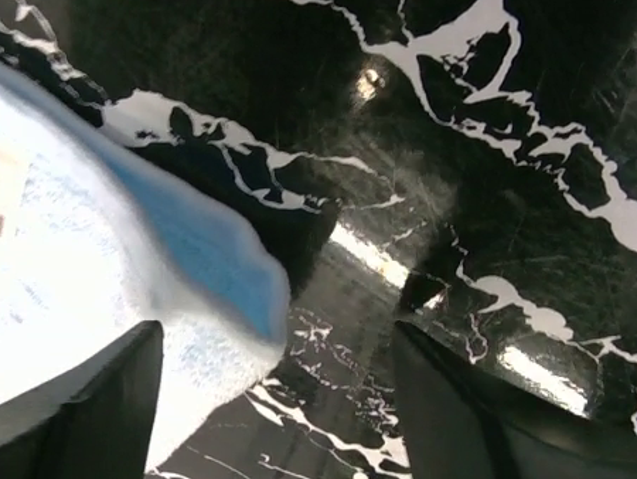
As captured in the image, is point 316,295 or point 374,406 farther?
point 374,406

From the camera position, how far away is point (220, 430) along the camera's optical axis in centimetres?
23.8

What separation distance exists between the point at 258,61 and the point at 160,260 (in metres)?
0.058

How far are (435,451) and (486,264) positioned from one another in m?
0.048

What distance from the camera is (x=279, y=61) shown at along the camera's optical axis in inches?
4.56

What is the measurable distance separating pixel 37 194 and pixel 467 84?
0.115 metres

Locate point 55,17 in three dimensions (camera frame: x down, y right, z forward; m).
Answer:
(-0.050, -0.060, 0.124)

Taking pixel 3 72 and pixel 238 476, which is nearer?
pixel 3 72

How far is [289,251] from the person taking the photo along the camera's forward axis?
0.498 ft

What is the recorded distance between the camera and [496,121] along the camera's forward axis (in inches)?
4.37

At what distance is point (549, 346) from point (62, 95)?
141 millimetres

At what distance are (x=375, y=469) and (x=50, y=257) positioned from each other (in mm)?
147

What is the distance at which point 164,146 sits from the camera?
0.457 ft

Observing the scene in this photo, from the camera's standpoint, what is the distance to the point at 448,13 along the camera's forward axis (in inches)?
3.96

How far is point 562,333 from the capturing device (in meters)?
0.143

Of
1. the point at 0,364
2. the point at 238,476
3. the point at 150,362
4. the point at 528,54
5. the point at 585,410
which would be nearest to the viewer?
the point at 528,54

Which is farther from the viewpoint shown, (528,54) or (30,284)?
(30,284)

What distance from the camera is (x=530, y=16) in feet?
0.319

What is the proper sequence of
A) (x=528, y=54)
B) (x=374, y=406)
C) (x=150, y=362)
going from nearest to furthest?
(x=528, y=54), (x=150, y=362), (x=374, y=406)

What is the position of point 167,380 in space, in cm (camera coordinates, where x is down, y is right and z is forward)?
(4.5, -4.8, 17.4)

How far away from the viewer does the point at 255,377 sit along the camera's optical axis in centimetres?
16.1

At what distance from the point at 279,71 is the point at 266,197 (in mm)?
35

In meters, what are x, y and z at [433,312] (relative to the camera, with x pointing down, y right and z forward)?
(0.020, 0.031, 0.151)
